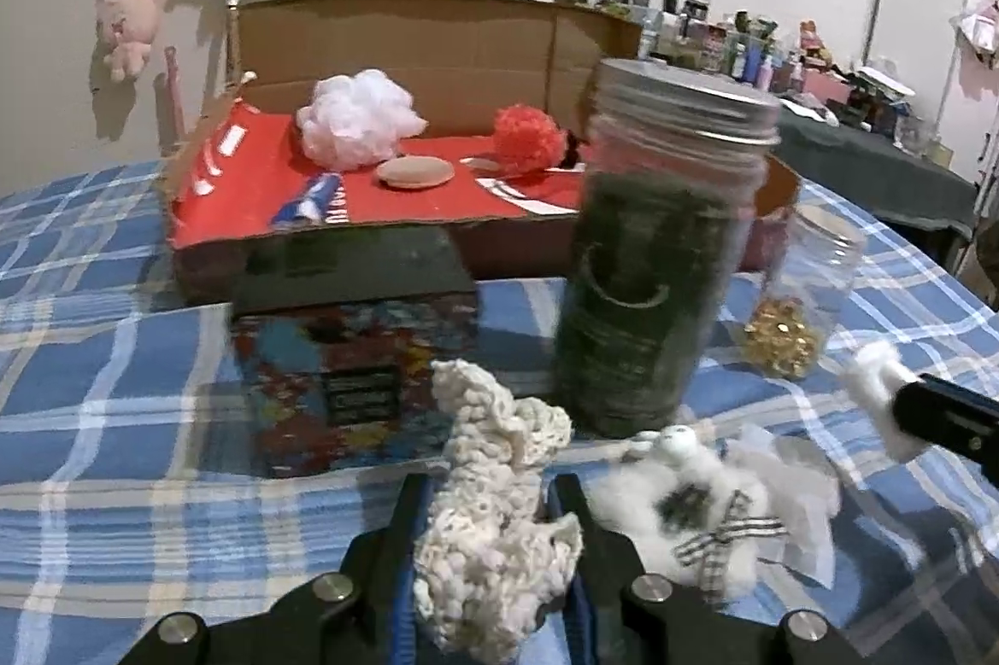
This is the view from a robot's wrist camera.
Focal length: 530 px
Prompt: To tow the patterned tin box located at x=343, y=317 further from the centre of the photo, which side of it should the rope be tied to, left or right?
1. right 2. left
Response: 2

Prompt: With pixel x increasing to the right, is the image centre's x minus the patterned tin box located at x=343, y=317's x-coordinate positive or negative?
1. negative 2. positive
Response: 2

